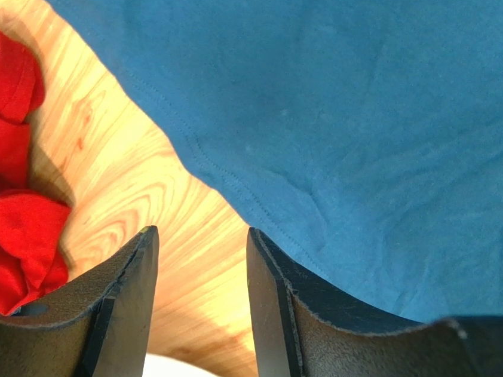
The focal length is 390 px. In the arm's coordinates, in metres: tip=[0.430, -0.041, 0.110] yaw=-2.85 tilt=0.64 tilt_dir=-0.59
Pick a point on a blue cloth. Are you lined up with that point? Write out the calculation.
Blue cloth: pixel (359, 97)
Going straight down, the gripper lands at: (274, 166)
Gap right in the picture ≈ 0.041 m
Gap up in the picture ≈ 0.044 m
Picture right, in the arm's axes = (cos(yaw), sin(yaw)) = (cos(-2.85), sin(-2.85)) = (-0.958, -0.287)
Picture up, in the arm's axes = (-sin(yaw), cos(yaw)) = (0.287, -0.958)
Move = gap right * picture right + gap up * picture up = 0.041 * (-0.958, -0.287) + 0.044 * (0.287, -0.958) = (-0.027, -0.054) m
Target = tip + move = (0.430, -0.041) + (-0.027, -0.054) = (0.403, -0.095) m
Distance to move = sqrt((-0.027)^2 + (-0.054)^2) = 0.060 m
Lined up (within 0.02 m)? 0.060 >= 0.02, so no
